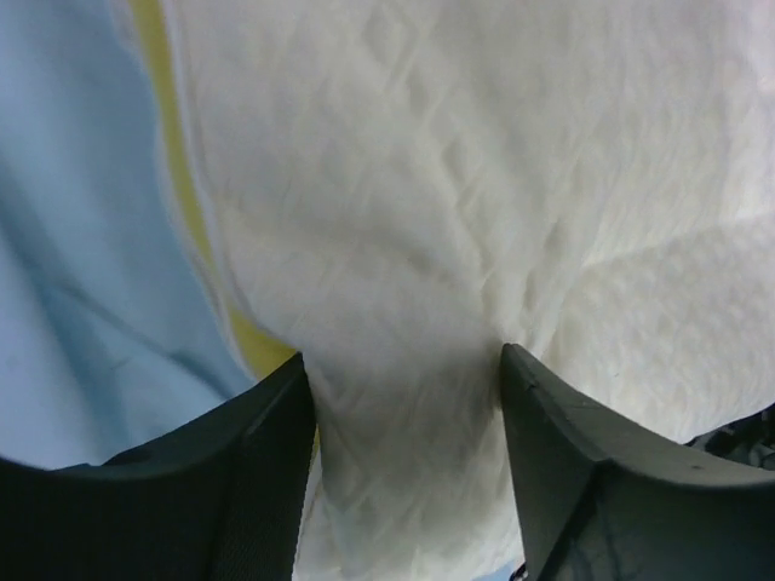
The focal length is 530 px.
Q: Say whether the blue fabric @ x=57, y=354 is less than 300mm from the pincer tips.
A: yes
